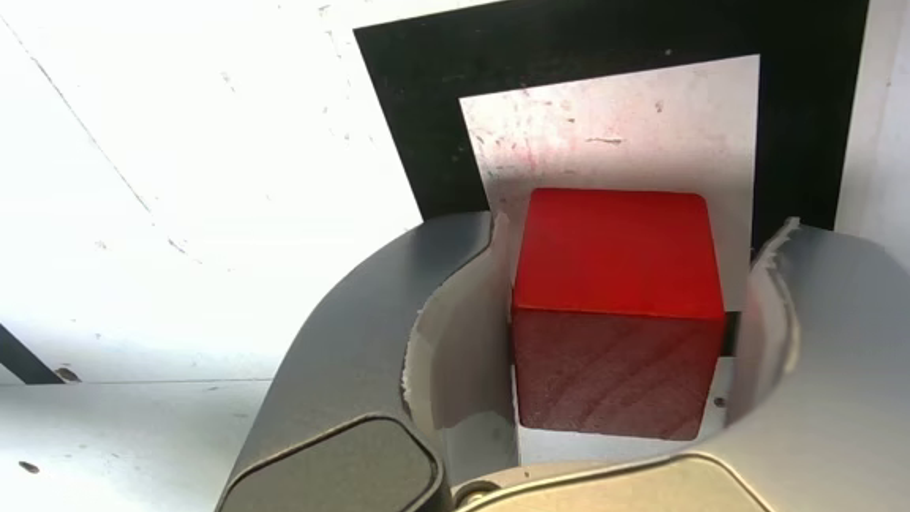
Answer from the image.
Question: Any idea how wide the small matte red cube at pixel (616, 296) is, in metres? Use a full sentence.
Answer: The span of the small matte red cube at pixel (616, 296) from edge to edge is 0.038m.

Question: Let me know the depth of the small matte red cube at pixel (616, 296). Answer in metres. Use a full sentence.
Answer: The distance between the lens and the small matte red cube at pixel (616, 296) is 0.115m.

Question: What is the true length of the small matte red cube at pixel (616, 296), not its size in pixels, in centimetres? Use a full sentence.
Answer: The longest side of the small matte red cube at pixel (616, 296) is approximately 5.3cm.

